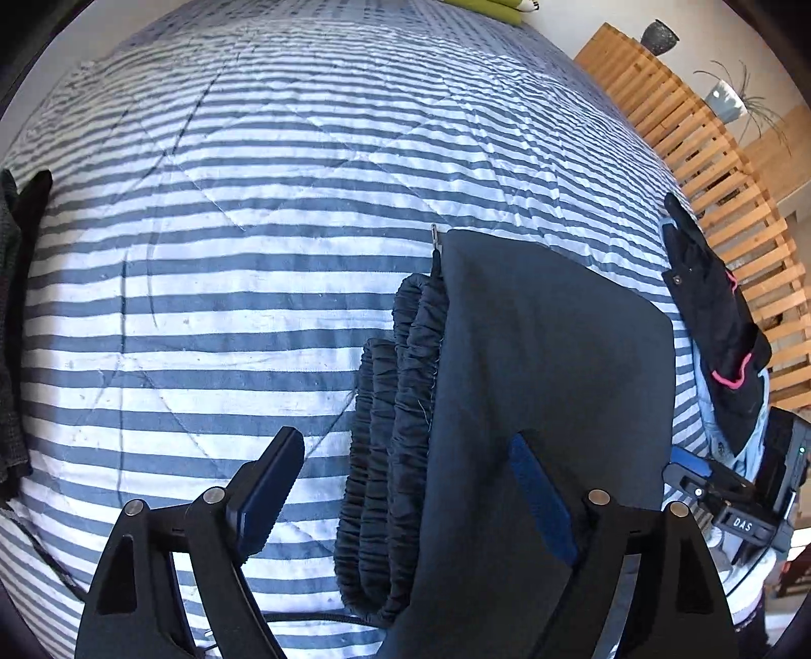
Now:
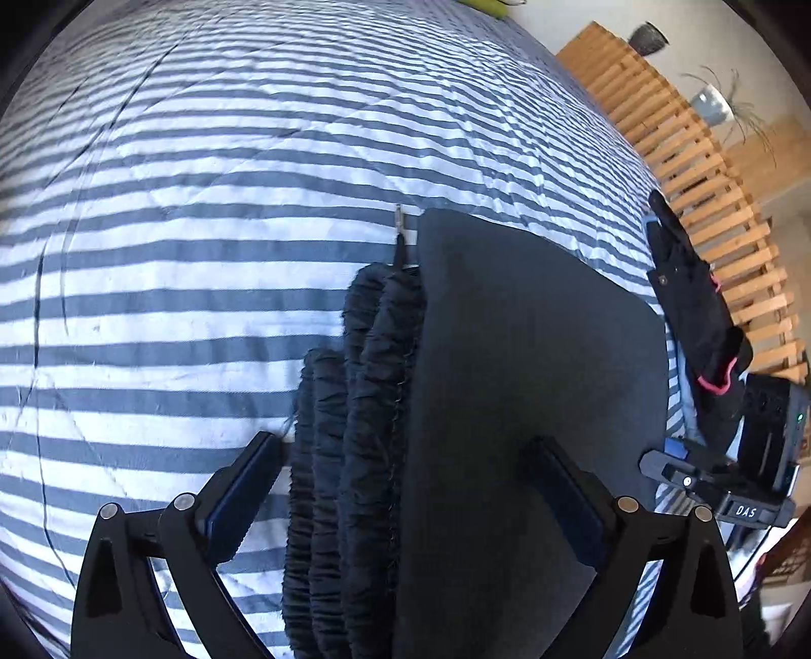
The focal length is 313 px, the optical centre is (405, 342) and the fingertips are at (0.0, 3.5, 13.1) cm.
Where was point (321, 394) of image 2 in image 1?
[378, 370]
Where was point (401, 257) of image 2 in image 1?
[437, 268]
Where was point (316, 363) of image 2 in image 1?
[373, 348]
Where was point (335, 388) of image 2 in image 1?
[389, 366]
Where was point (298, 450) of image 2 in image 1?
[359, 416]
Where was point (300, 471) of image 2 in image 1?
[359, 432]
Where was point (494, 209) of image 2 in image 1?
[514, 223]
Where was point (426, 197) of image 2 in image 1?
[456, 216]
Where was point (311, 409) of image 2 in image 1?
[370, 383]
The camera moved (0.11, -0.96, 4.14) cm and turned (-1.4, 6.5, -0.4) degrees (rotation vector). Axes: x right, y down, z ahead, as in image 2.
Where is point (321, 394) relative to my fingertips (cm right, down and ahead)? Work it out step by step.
Same point in image 1: (378, 370)
Lens distortion: small
Corrected for the turn = (378, 370) rotated by (1.4, -6.5, 0.4) degrees = (342, 362)
Shift in y = 362 - 394 = -32 px
Pixels from centre = 362 - 342 = 20 px
Depth = (focal length * move down - pixels from centre * move ahead) / shift = (313 * (-0.96) - 20 * 4.14) / (-32) = (-300.48 - 82.8) / (-32) = -383.28 / (-32) = 12.0 cm
Right of the camera = (x - centre x) * depth / focal length = (321 - 405) * 12.0 / 313 = -3.2 cm
Down from the camera = (y - centre y) * depth / focal length = (394 - 342) * 12.0 / 313 = 2.0 cm
Offset = (right, down, depth) - fingertips = (-3.2, 2.0, 12.0) - (0.0, 3.5, 13.1) = (-3.2, -1.5, -1.1) cm
If I closed now, would that point be between the fingertips? maybe
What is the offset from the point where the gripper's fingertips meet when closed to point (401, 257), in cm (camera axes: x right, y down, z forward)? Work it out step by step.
Same point in image 1: (437, 268)
Lens distortion: small
Corrected for the turn = (437, 268) rotated by (1.4, -6.5, 0.4) degrees = (402, 260)
Shift in y = 260 - 257 = 3 px, too small to triangulate
Depth by eye: about 16.2 cm
Right of the camera = (x - centre x) * depth / focal length = (401 - 405) * 16.2 / 313 = -0.2 cm
Down from the camera = (y - centre y) * depth / focal length = (257 - 342) * 16.2 / 313 = -4.4 cm
Offset = (right, down, depth) - fingertips = (-0.2, -4.4, 16.2) - (0.0, 3.5, 13.1) = (-0.2, -7.9, 3.1) cm
If I closed now, would that point be between the fingertips? no
